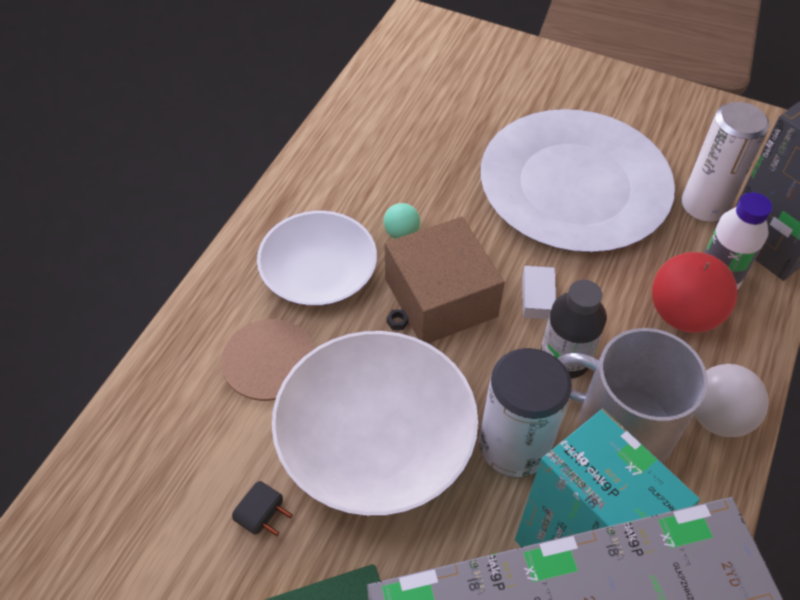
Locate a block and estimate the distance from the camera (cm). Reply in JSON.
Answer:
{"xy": [538, 291], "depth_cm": 88.8}

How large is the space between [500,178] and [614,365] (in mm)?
285

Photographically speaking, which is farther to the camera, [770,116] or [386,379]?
[770,116]

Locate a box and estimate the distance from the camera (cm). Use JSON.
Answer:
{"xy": [443, 279], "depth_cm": 84.2}

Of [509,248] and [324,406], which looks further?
[509,248]

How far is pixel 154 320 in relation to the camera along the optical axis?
0.89m

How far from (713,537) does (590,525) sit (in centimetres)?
17.9

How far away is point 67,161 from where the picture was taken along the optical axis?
7.382 feet

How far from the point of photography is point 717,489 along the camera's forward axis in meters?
0.79

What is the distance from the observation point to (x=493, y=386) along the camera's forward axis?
70.7 cm

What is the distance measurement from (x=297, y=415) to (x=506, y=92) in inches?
20.50

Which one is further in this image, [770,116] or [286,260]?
[770,116]

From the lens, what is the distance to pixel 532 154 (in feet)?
3.35

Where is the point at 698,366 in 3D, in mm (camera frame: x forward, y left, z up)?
(743, -255, -57)

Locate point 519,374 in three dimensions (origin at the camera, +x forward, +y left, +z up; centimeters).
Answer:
(71.1, -9.8, -6.1)

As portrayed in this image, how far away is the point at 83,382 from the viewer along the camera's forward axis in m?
1.87

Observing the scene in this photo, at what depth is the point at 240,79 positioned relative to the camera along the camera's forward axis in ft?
8.01

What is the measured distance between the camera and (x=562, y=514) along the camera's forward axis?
644 mm

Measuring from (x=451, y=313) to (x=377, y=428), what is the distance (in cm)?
13.2
